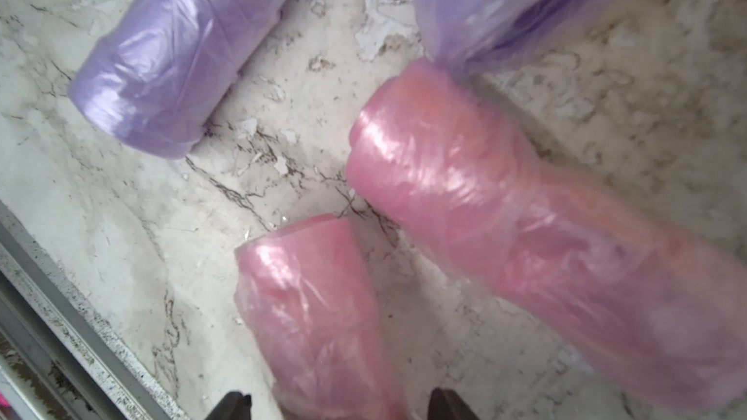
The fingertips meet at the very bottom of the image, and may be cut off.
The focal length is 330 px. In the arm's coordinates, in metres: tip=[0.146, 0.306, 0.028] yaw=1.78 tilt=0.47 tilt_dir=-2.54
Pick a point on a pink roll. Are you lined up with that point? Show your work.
Pink roll: at (674, 321)
Spot straight below the gripper: (332, 413)
Offset right in the image: about 0.076 m
Offset up in the image: about 0.033 m
Image right, in the arm's axes = (cos(yaw), sin(yaw)) = (cos(1.78), sin(1.78)) = (-0.208, 0.978)
Image up, in the arm's axes = (-sin(yaw), cos(yaw)) = (-0.978, -0.208)
Move = offset right * image right + offset up * image up = 0.076 * (-0.208, 0.978) + 0.033 * (-0.978, -0.208) = (-0.048, 0.067) m
Goal = tip + move = (0.146, 0.306) + (-0.048, 0.067) = (0.098, 0.373) m
Distance to move = sqrt((-0.048)^2 + 0.067^2) = 0.082 m
Lined up (within 0.02 m)? 0.082 >= 0.02, so no
